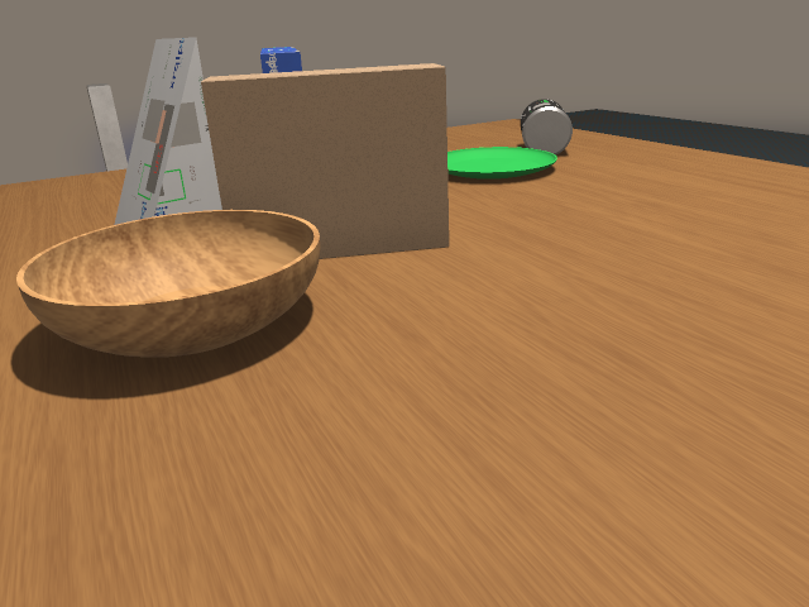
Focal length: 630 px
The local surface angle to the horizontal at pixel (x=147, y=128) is 66 deg.
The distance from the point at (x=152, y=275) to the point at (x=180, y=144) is 17cm.
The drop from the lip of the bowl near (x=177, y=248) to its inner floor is 5cm.
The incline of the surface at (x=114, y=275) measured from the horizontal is 48 deg.
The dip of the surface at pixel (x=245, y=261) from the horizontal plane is 43 deg.
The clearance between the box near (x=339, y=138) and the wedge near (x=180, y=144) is 7cm.
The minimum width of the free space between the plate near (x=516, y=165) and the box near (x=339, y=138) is 20cm.
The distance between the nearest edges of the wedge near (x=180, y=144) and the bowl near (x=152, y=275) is 11cm.
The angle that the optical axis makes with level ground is 24 deg.
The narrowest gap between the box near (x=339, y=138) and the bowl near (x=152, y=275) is 1cm.
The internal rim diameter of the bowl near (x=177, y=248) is 19cm.
